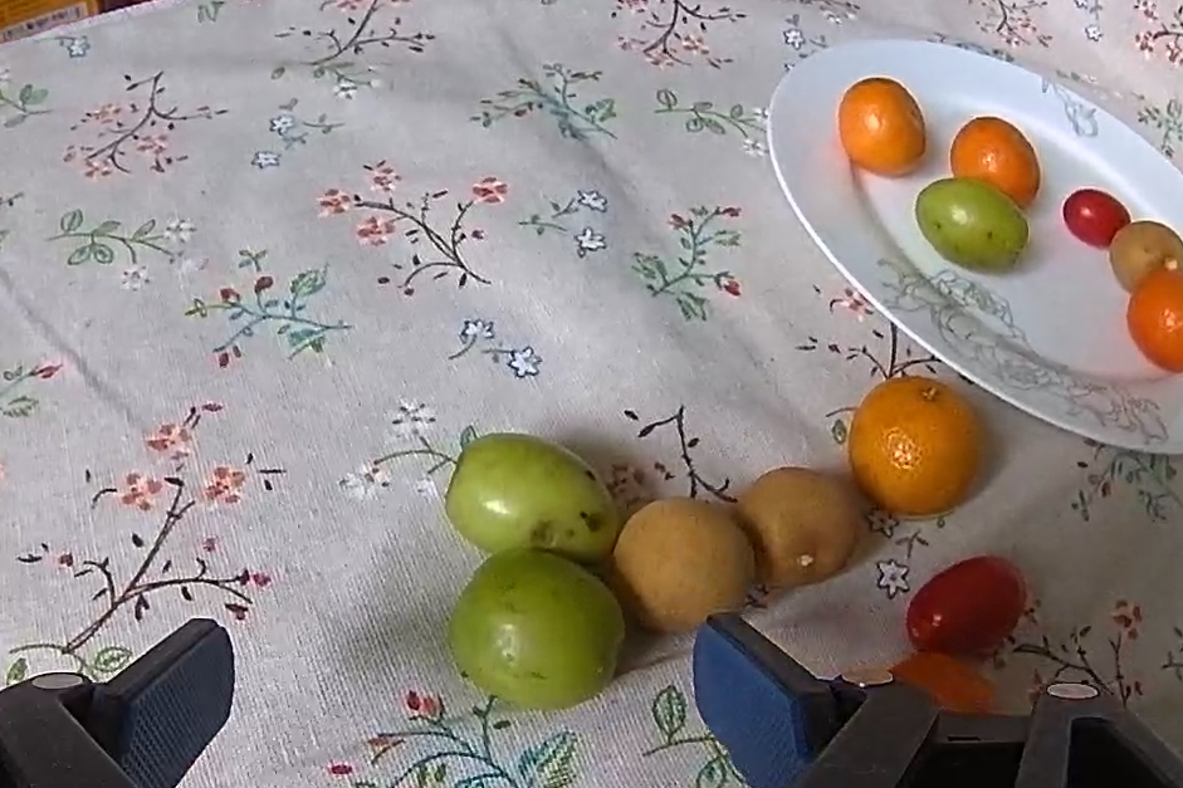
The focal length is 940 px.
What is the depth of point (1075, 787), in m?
0.076
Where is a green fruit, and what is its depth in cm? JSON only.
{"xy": [533, 630], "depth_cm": 16.5}
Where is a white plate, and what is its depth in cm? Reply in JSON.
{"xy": [1036, 336], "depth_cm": 24.8}
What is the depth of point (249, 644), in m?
0.186
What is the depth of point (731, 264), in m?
0.263
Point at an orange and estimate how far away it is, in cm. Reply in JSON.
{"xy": [918, 437], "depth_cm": 19.8}
